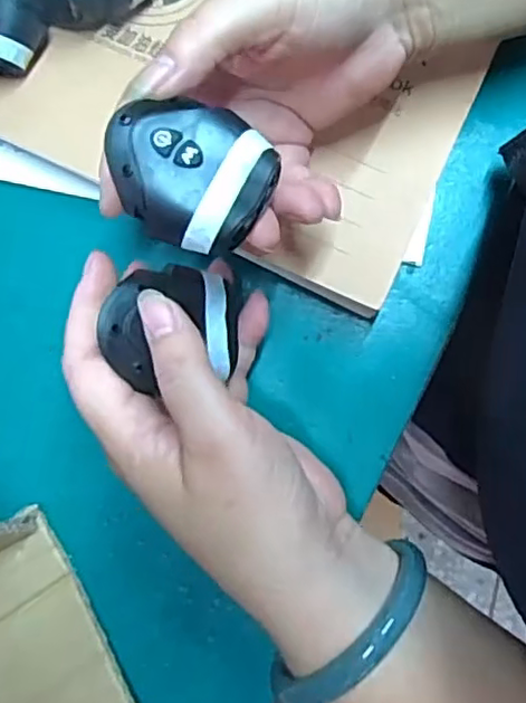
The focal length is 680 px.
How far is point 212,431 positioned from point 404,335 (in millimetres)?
137

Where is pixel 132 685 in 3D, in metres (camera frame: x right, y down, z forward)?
(-0.056, 0.142, 0.337)

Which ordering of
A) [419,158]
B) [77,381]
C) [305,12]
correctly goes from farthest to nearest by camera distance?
[419,158]
[77,381]
[305,12]

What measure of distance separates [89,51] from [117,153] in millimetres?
139

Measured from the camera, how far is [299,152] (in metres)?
0.295

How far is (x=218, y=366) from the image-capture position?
0.291m

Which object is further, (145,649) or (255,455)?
(145,649)

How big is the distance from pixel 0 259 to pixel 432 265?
22.5 centimetres

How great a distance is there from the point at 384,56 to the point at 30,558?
0.903ft

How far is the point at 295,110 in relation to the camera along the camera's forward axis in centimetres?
28.7

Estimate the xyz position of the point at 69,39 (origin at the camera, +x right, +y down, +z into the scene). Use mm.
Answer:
(-102, -164, 341)

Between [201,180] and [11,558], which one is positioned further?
[11,558]

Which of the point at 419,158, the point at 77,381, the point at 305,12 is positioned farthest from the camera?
the point at 419,158

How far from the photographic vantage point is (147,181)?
238mm

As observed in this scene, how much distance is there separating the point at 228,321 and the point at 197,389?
0.054 m

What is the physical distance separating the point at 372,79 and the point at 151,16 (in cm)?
14.1

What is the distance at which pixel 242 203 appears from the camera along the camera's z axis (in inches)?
9.55

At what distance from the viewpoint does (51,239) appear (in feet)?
1.177

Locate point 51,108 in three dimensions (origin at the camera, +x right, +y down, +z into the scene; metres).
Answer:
(-0.106, -0.123, 0.334)

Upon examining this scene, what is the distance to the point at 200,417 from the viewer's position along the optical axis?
0.244 meters

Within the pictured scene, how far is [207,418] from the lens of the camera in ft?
0.801

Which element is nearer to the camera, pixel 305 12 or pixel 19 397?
pixel 305 12

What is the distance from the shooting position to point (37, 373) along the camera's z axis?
0.358 meters
